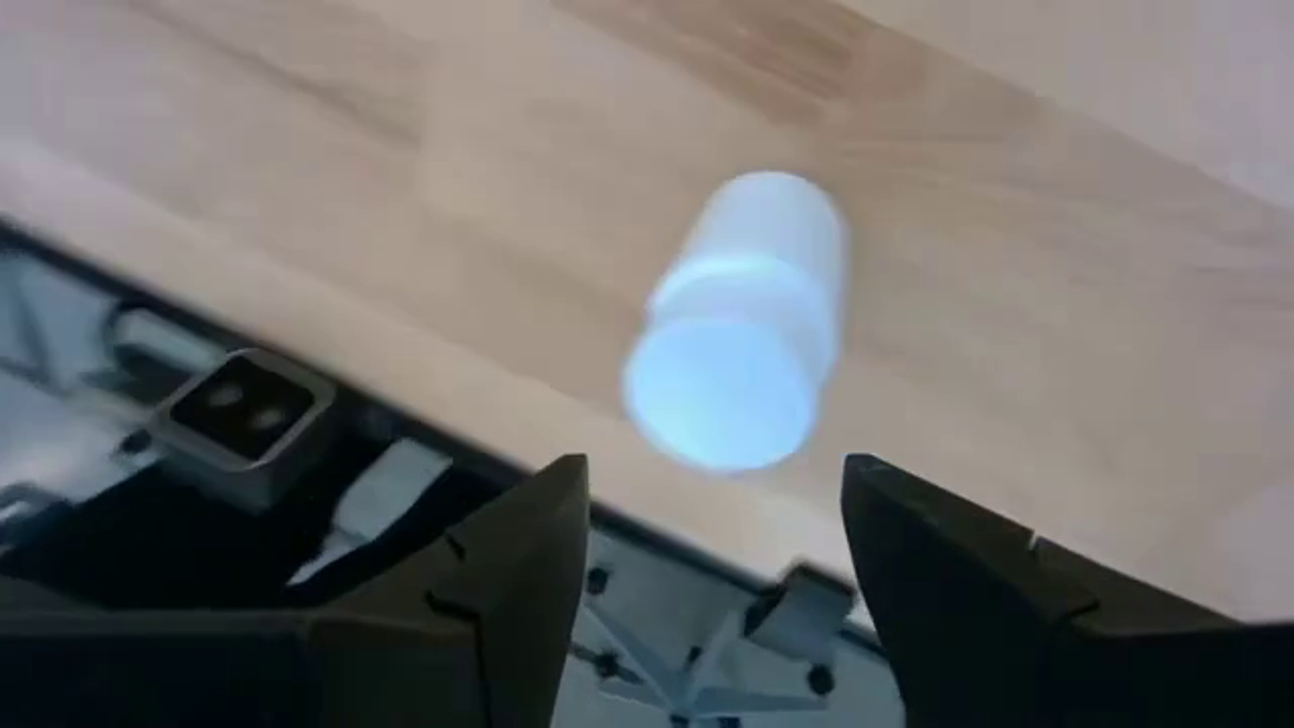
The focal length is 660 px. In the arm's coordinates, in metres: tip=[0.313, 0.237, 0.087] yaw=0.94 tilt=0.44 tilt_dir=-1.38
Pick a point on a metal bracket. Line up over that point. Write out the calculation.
Metal bracket: pixel (241, 413)
Going straight down, the gripper lands at: (733, 413)
Gap right in the picture ~ -0.177 m
Gap up in the picture ~ -0.075 m
Picture right, in the arm's axes = (cos(yaw), sin(yaw)) = (cos(0.94), sin(0.94)) = (0.590, 0.808)
Picture up, in the arm's axes = (-sin(yaw), cos(yaw)) = (-0.808, 0.590)
Move = gap right * picture right + gap up * picture up = -0.177 * (0.590, 0.808) + (-0.075) * (-0.808, 0.590) = (-0.044, -0.187) m
New position = tip + move = (0.313, 0.237) + (-0.044, -0.187) = (0.269, 0.050) m
Length of the move = sqrt((-0.044)**2 + (-0.187)**2) = 0.192 m
Lined up to begin with (within 0.02 m)? 0.192 >= 0.02, so no
